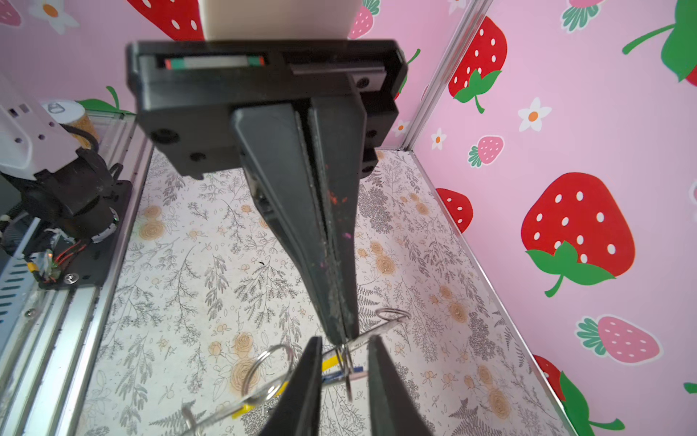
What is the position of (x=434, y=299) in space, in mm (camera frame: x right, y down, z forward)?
(189, 171, 513)

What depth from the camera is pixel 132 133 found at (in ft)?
1.837

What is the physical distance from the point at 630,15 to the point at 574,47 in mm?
69

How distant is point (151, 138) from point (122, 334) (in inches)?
16.13

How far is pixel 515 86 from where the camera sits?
1.769 ft

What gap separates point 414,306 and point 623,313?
325 mm

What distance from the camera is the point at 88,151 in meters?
0.334

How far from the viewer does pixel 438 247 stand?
23.79 inches

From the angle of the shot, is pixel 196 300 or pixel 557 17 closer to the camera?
pixel 196 300

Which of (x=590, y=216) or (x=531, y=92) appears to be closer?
(x=590, y=216)

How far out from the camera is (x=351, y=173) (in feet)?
0.283

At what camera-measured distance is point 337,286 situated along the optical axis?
0.085 m

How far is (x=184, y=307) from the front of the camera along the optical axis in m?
0.383

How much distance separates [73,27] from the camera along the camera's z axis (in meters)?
0.458

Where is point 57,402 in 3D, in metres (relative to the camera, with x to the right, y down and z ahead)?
(-0.342, 0.211, 0.290)

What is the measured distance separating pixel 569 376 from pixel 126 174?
93.9 centimetres

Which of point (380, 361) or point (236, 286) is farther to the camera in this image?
point (236, 286)
